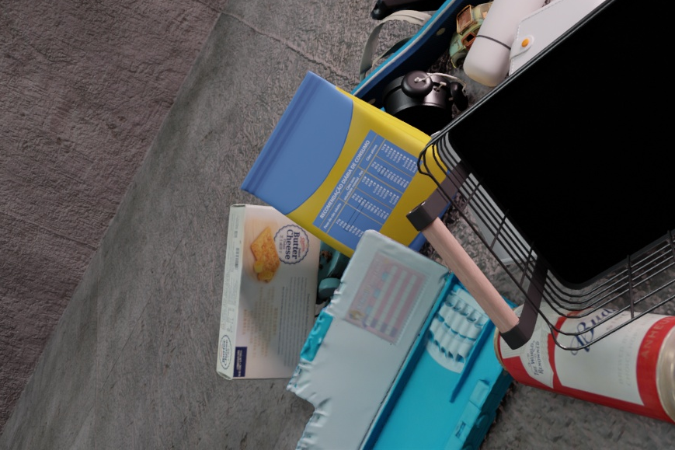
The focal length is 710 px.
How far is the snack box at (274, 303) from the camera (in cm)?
88.2
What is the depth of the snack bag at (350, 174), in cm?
80.2
